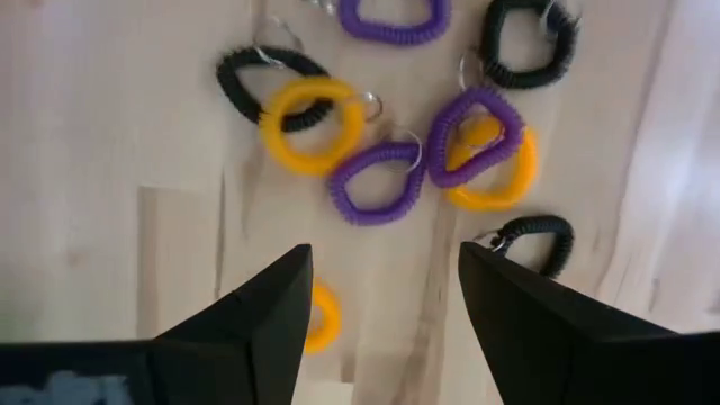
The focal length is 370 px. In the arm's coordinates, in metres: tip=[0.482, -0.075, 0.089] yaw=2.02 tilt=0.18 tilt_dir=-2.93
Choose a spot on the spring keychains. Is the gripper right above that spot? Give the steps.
Spring keychains: at (377, 179)
Where the gripper would land: (370, 204)
Error right in the picture ~ 0.003 m
Error up in the picture ~ 0.013 m
Picture right, in the arm's axes = (cos(yaw), sin(yaw)) = (cos(2.02), sin(2.02)) = (-0.434, 0.901)
Picture up, in the arm's axes = (-sin(yaw), cos(yaw)) = (-0.901, -0.434)
Move = error right * picture right + error up * picture up = 0.003 * (-0.434, 0.901) + 0.013 * (-0.901, -0.434) = (-0.013, -0.003) m
New position = tip + move = (0.482, -0.075) + (-0.013, -0.003) = (0.469, -0.078) m
Distance to move = sqrt((-0.013)**2 + (-0.003)**2) = 0.013 m
Lined up (within 0.02 m)? 0.013 < 0.02, so yes
